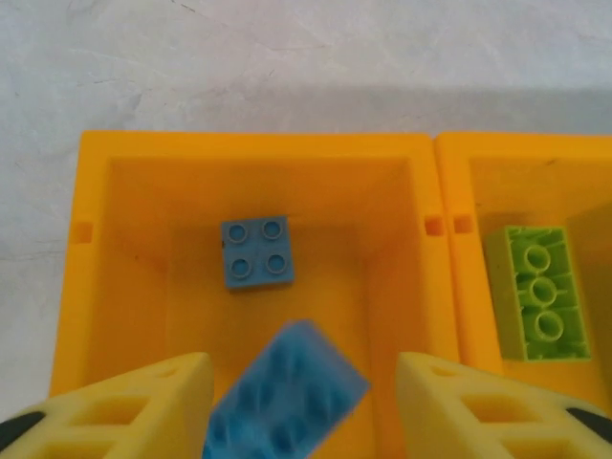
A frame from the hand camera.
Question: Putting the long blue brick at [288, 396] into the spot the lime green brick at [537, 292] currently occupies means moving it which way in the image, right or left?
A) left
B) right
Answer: B

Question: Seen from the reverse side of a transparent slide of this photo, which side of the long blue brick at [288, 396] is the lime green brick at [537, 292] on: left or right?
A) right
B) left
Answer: B

